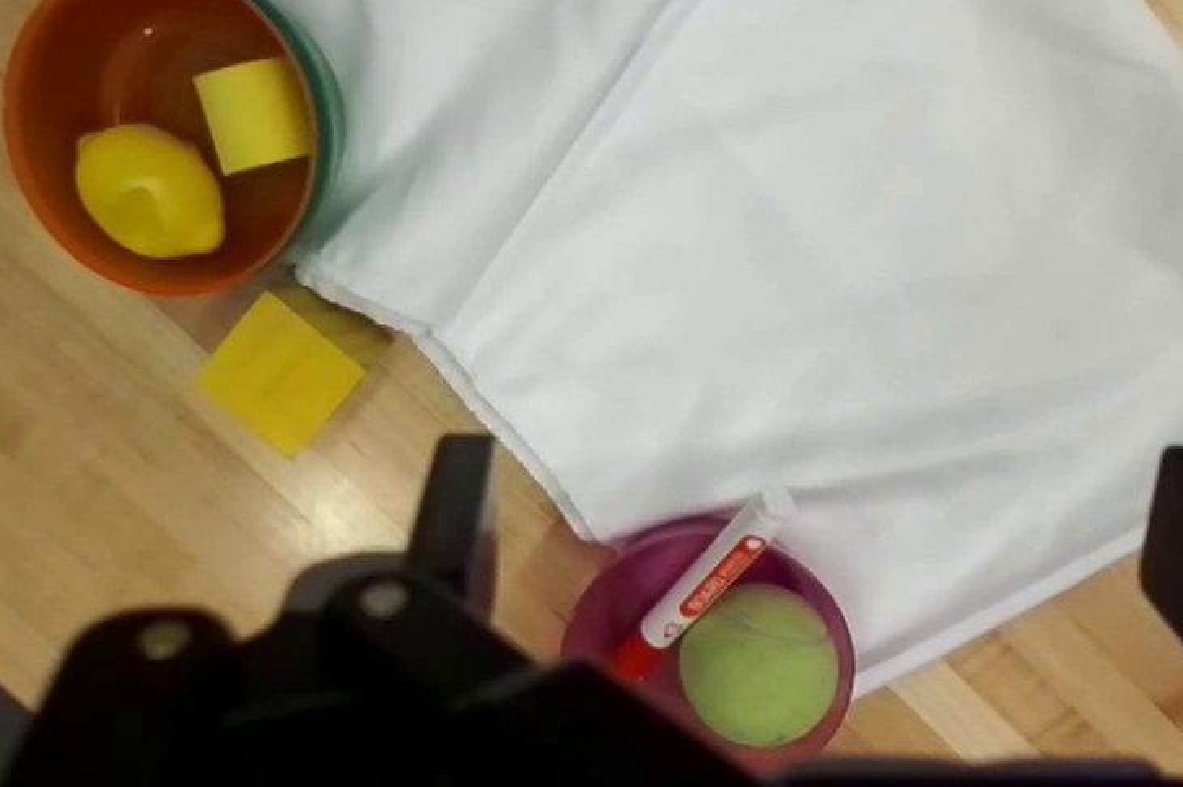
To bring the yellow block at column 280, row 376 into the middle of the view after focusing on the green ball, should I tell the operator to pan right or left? left
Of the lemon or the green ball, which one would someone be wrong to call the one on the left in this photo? the green ball
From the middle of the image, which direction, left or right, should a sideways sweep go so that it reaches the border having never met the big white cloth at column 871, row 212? left
